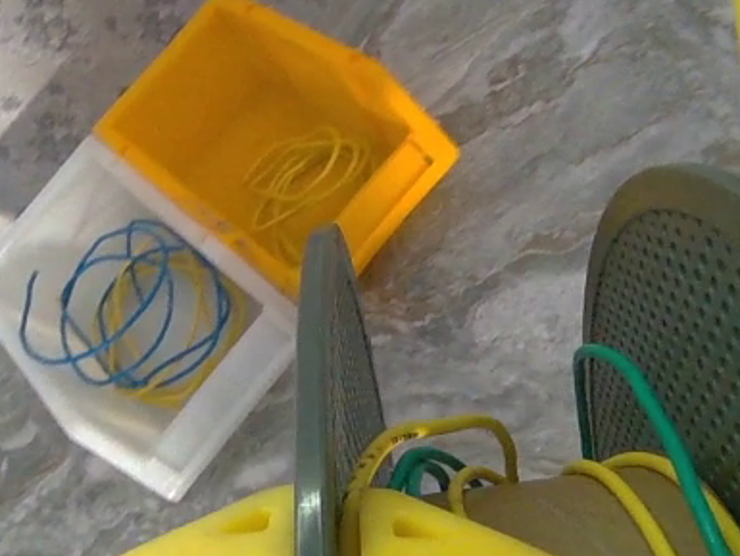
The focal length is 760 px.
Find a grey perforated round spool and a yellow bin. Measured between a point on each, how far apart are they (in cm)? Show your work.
Grey perforated round spool: at (704, 293), depth ~ 11.9 cm
Yellow bin: at (273, 129), depth ~ 49.9 cm
Offset in the image plane ~ 12.5 cm
Depth offset = 49.9 - 11.9 = 38.0 cm
Straight-line distance = sqrt(offset in the image plane**2 + depth offset**2) = sqrt(12.5**2 + 38.0**2) = 40.0 cm
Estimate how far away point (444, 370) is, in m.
0.392
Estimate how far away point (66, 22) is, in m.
0.504
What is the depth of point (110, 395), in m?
0.422
